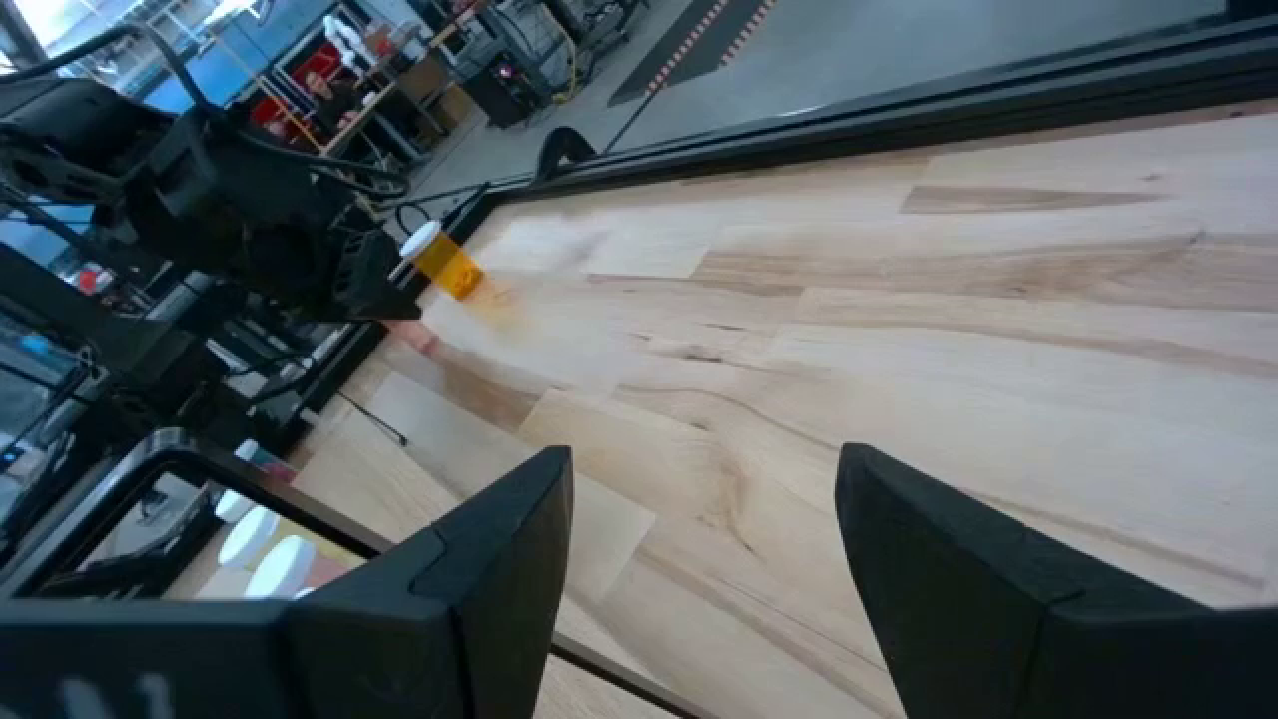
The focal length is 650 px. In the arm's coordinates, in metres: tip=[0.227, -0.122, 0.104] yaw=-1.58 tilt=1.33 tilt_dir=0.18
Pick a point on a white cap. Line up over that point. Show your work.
White cap: pixel (276, 582)
Where the gripper would land: (954, 713)
Error right in the image ~ -0.216 m
Error up in the image ~ 0.073 m
Image right, in the arm's axes = (cos(yaw), sin(yaw)) = (cos(-1.58), sin(-1.58)) = (-0.009, -1.000)
Image up, in the arm's axes = (-sin(yaw), cos(yaw)) = (1.000, -0.009)
Move = error right * image right + error up * image up = -0.216 * (-0.009, -1.000) + 0.073 * (1.000, -0.009) = (0.075, 0.215) m
New position = tip + move = (0.227, -0.122) + (0.075, 0.215) = (0.302, 0.093) m
Distance to move = sqrt(0.075**2 + 0.215**2) = 0.228 m
Lined up to begin with (within 0.02 m)? 0.228 >= 0.02, so no
